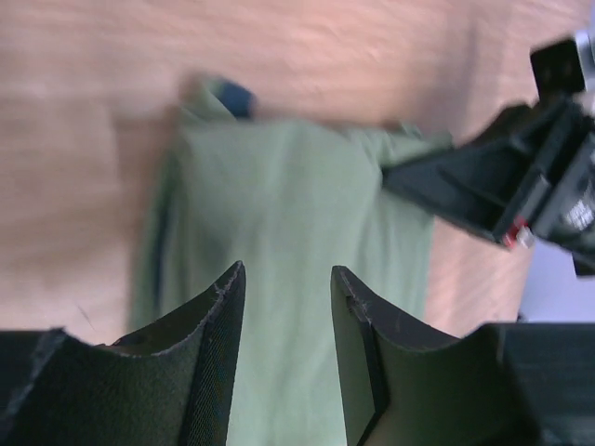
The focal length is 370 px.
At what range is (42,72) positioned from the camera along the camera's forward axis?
12.4 cm

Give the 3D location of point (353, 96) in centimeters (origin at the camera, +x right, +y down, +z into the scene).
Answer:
(3.4, -8.0, 22.6)

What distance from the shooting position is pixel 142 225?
0.16m

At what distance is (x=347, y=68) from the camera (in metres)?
0.22

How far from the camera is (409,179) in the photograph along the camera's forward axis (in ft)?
0.78

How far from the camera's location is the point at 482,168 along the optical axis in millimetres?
236

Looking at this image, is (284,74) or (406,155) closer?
(284,74)

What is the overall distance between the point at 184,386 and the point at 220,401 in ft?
0.12

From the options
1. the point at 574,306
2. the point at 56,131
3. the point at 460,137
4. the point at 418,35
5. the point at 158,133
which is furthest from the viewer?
the point at 574,306

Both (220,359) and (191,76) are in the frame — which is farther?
(191,76)

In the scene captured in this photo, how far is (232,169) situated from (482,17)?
0.27 m

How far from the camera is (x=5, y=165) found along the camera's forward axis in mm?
124

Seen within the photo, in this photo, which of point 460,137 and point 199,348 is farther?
point 460,137

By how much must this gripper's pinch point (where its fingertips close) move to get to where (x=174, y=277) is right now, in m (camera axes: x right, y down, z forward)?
(-0.056, 0.007, 0.025)

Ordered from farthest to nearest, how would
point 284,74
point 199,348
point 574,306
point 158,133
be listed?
point 574,306 > point 284,74 > point 158,133 > point 199,348

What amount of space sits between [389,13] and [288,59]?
0.286ft

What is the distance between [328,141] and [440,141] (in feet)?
0.43

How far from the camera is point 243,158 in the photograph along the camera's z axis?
0.559ft

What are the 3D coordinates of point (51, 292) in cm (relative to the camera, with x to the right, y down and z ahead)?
(-9.9, 2.7, 14.4)

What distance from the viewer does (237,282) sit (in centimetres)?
12.4

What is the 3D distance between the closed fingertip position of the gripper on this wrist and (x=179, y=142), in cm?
7.4

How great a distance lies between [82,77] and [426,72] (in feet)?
0.75

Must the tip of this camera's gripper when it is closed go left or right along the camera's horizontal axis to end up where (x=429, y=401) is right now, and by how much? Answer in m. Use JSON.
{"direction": "right", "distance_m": 0.022}

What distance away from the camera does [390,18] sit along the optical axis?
0.23 metres

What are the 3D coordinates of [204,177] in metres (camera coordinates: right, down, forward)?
(-0.042, -0.021, 0.164)

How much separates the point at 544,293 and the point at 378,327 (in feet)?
2.34

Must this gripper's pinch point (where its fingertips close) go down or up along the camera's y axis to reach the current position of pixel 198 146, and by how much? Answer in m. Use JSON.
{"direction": "up", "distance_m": 0.053}
